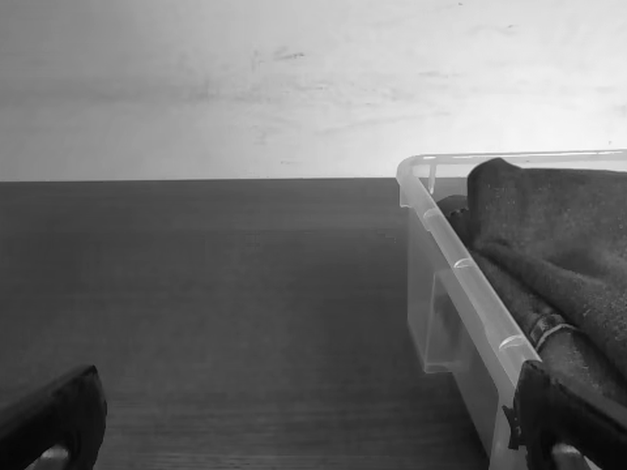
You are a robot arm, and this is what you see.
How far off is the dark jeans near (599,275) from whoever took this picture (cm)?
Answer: 19.2 centimeters
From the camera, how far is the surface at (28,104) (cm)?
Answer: 58.5 centimeters
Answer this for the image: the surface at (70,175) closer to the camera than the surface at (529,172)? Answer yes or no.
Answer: No
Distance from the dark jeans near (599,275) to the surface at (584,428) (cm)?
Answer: 14.8 centimeters
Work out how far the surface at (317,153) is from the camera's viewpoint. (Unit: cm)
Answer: 61.1 centimeters
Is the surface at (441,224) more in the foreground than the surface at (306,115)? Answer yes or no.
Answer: Yes
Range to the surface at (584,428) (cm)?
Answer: 7.2 centimeters
